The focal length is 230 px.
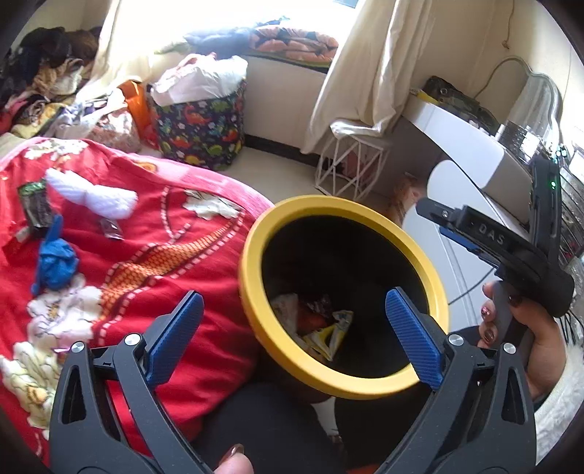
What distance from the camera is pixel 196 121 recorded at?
0.943m

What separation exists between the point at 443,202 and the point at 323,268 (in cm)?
50.1

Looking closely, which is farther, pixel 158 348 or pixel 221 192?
pixel 221 192

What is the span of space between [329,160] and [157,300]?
131.5 centimetres

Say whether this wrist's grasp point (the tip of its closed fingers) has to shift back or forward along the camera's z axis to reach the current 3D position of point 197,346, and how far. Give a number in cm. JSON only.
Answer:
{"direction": "forward", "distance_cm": 3.9}

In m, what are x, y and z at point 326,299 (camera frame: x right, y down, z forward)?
(0.071, 0.140, 0.448)

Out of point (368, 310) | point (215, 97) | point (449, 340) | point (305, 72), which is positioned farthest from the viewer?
point (305, 72)

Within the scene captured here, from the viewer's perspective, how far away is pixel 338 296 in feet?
1.425

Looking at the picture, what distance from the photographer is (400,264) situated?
1.070 feet

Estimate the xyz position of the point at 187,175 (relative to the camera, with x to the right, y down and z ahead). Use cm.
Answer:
(-16.6, -9.0, 32.2)

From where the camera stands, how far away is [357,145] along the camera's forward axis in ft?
3.589

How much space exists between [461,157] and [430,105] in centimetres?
41.0

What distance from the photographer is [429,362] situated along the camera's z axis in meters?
0.062

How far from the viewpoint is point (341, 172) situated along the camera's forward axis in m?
1.480

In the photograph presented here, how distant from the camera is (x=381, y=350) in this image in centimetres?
29.8

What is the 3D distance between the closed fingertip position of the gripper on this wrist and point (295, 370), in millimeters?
77

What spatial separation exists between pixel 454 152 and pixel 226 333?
0.803 metres

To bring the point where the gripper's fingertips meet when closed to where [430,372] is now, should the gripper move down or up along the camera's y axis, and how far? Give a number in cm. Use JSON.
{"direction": "down", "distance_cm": 1.7}

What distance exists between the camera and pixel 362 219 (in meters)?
0.338

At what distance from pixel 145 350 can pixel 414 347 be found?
0.106m

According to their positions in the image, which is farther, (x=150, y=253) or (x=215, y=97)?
(x=215, y=97)

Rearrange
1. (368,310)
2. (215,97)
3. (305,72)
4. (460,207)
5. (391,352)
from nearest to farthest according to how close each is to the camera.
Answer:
(391,352) < (368,310) < (460,207) < (215,97) < (305,72)

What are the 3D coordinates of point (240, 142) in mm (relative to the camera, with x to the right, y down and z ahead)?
(-310, -547, 1267)

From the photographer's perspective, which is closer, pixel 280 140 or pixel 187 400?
pixel 187 400

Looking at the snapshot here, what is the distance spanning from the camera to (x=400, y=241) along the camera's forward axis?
0.323 meters

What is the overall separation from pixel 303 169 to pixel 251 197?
1170mm

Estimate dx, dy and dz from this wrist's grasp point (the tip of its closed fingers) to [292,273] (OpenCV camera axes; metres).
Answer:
(0.002, 0.040, 0.272)
